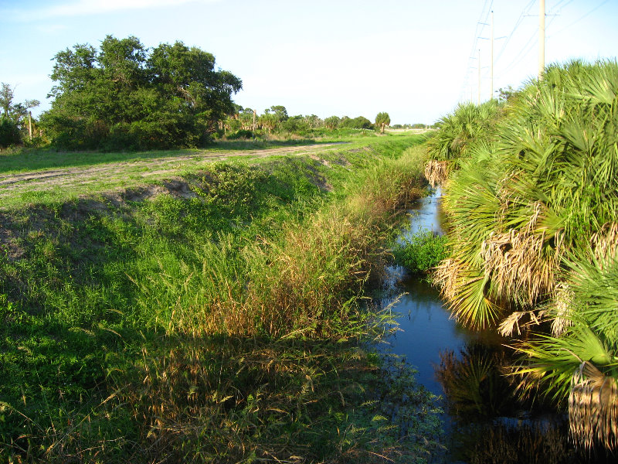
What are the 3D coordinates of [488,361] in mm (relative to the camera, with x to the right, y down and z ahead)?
(2697, 1943, 7012)

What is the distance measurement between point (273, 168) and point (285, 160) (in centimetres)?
219

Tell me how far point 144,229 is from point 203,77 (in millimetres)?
26906

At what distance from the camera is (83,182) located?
11531 millimetres

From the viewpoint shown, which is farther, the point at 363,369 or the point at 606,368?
the point at 363,369

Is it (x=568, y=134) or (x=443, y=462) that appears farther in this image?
(x=568, y=134)

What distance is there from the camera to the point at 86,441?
3.87 m

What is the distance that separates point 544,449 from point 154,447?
406 centimetres

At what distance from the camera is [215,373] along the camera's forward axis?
4.81 metres

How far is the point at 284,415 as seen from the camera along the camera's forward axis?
15.1ft

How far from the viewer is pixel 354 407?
5520mm

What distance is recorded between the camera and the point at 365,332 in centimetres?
599

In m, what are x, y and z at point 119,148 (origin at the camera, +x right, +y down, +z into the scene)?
(-10.07, -4.45, 24.80)

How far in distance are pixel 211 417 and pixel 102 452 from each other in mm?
875

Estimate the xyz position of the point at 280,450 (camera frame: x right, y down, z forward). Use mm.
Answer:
(-247, 1861, 3980)

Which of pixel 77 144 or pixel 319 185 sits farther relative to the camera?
pixel 77 144

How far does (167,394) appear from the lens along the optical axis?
4.42 meters

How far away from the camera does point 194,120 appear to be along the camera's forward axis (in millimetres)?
28719

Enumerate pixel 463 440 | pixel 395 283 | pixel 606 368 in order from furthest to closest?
pixel 395 283 > pixel 463 440 > pixel 606 368

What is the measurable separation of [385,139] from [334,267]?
44915 millimetres

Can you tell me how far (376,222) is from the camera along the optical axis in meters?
12.1

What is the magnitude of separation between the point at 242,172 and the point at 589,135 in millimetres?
10395

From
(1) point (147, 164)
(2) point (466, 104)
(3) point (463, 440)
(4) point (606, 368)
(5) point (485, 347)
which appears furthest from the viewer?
(2) point (466, 104)
